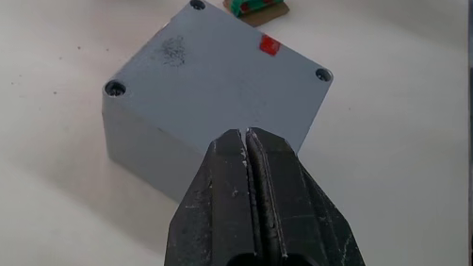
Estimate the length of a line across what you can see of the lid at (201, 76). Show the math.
Real span ≈ 7.5 cm
Opposite edges: (145, 44), (305, 136)
Span in pixels = √((305 - 145)² + (136 - 44)²) = 185 px
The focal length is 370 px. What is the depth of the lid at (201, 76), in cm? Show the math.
Depth = focal length × real span / span in pixels = 370 × 7.5 / 185 = 15.0 cm
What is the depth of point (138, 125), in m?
0.140
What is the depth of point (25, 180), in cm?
16.7
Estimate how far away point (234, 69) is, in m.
0.156
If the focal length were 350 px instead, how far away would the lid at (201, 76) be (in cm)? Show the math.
Depth = focal length × real span / span in pixels = 350 × 7.5 / 185 = 14.2 cm
